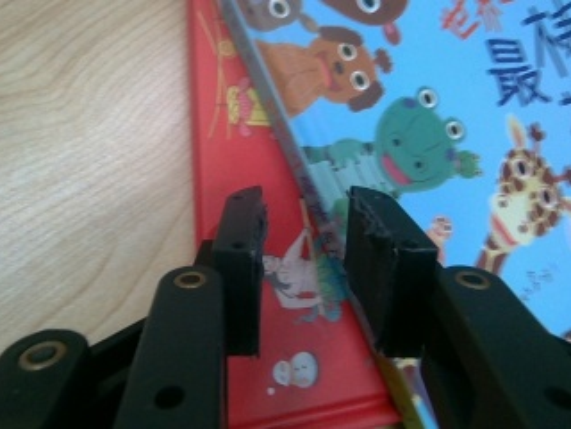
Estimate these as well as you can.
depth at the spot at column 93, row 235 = 106 mm.
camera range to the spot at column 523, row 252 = 138 mm.
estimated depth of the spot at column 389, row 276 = 74 mm.
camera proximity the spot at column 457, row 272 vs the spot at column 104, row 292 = The spot at column 457, row 272.
